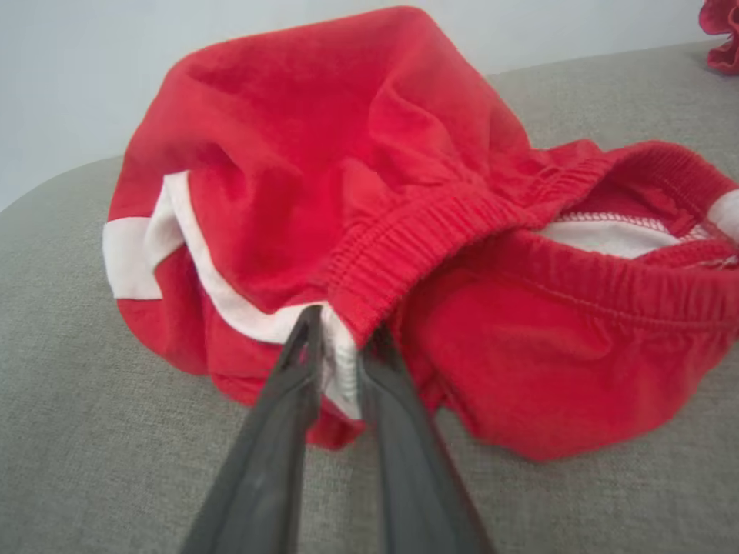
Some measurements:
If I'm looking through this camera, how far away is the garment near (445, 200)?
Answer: Its depth is about 9.9 centimetres.
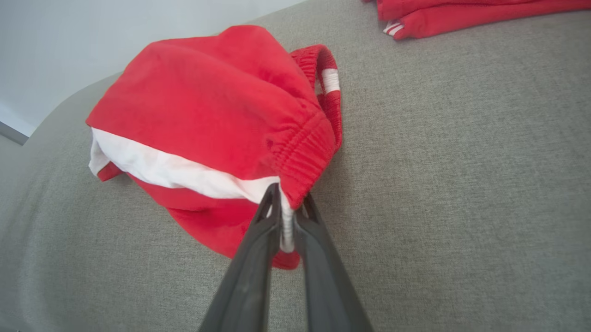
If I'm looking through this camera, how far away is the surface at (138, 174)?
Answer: Its depth is about 16.0 centimetres.
